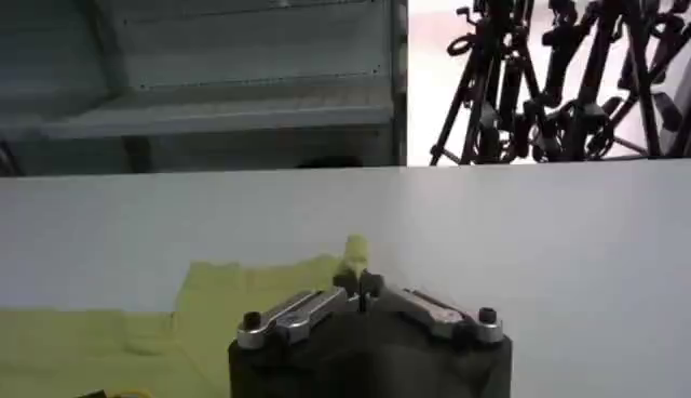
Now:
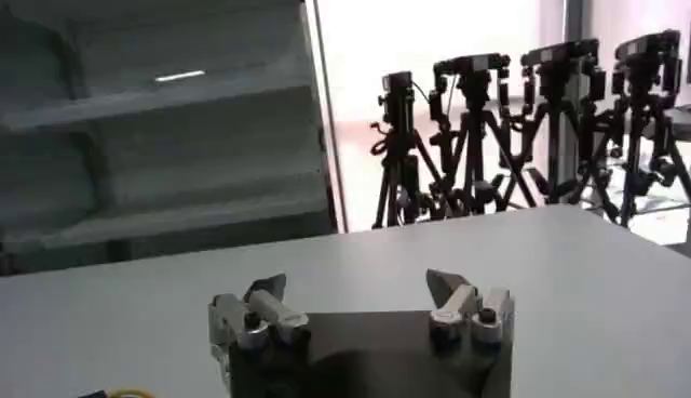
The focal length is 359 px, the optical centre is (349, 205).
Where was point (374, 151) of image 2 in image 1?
[451, 51]
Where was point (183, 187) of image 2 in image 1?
[209, 78]
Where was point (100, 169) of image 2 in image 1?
[111, 46]
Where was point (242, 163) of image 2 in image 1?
[281, 53]
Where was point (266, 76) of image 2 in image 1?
out of view
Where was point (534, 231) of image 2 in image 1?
out of view
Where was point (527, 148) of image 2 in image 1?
[662, 63]
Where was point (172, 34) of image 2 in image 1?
out of view
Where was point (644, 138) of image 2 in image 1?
out of view
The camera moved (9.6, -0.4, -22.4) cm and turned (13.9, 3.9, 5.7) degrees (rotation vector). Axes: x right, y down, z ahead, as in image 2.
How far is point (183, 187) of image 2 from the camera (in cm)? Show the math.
Same point in image 1: (209, 78)
Lens distortion: small
With the camera's turn undone = (209, 78) rotated by (-13.9, -3.9, -5.7) degrees = (180, 183)
Disparity in y = 183 - 187 = -4 px, too small to triangulate
Depth by eye ≈ 141.6 cm
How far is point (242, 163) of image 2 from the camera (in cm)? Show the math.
Same point in image 1: (281, 53)
Lens distortion: small
With the camera's turn undone = (281, 53) rotated by (-13.9, -3.9, -5.7) degrees = (251, 154)
Disparity in x = 251 - 242 = 9 px, too small to triangulate
Depth by eye ≈ 139.5 cm
